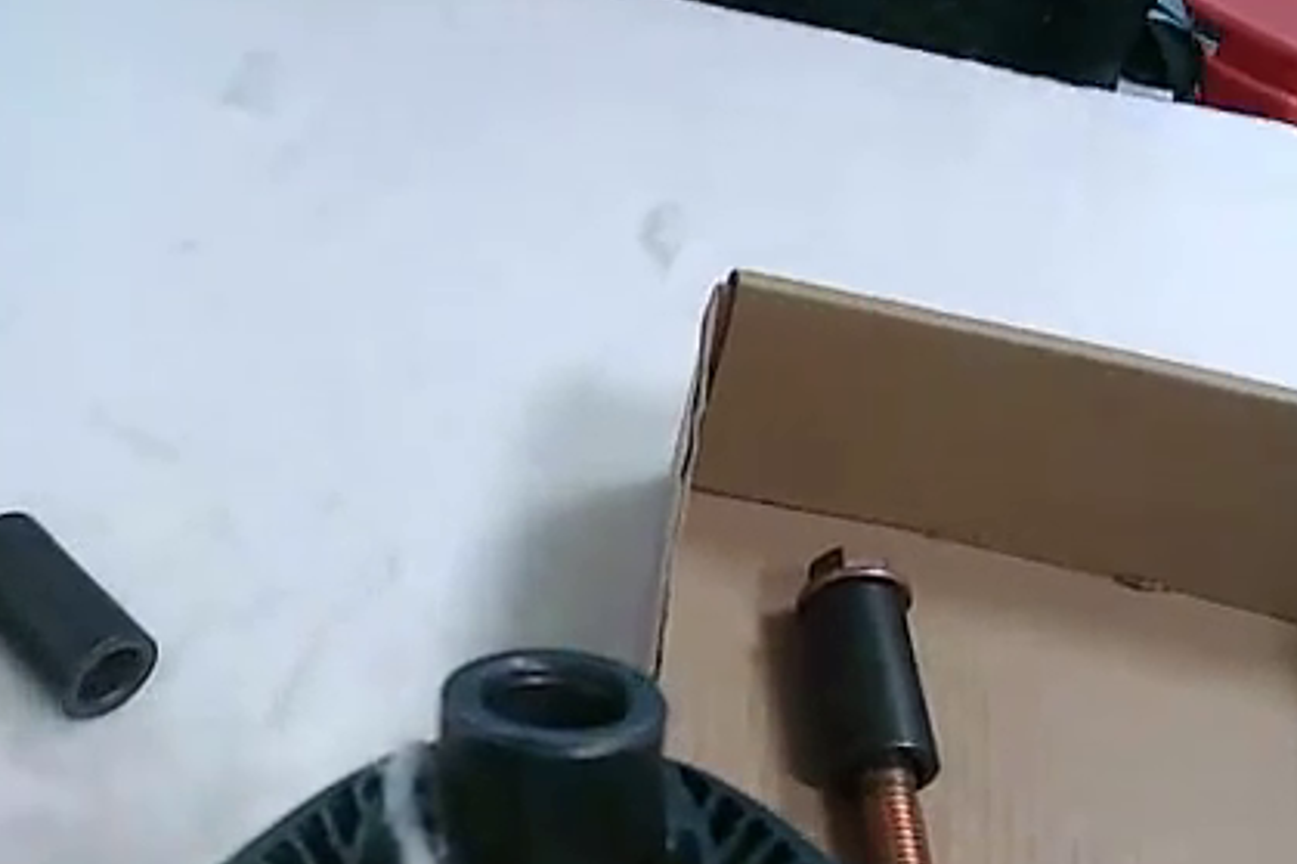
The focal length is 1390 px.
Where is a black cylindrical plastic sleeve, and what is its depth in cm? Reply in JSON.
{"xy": [7, 571], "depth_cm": 24.7}
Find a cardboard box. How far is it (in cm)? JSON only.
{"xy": [1239, 633], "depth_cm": 31.1}
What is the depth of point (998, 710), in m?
0.284
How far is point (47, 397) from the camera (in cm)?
29.0
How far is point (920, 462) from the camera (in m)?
0.299
